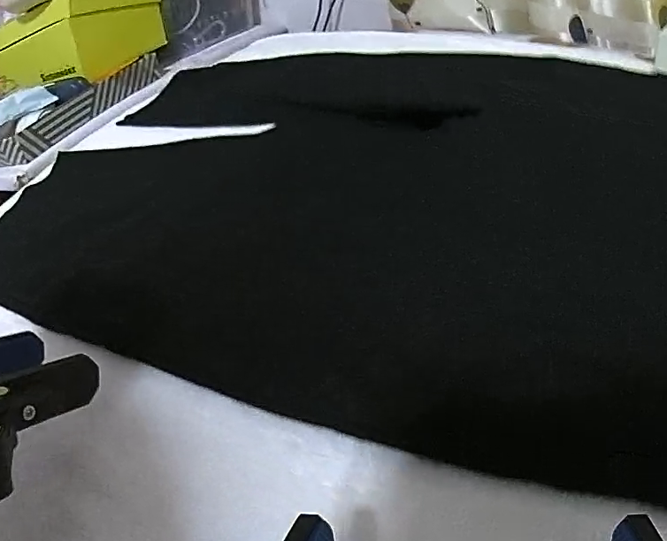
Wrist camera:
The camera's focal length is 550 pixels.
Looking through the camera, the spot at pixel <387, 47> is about fifty-one centimetres away.
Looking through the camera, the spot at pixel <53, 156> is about fifty-three centimetres away.
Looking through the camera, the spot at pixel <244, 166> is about thirty-one centimetres away.
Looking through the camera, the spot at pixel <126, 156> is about thirty-eight centimetres away.
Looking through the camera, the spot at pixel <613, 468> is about twelve centimetres away.
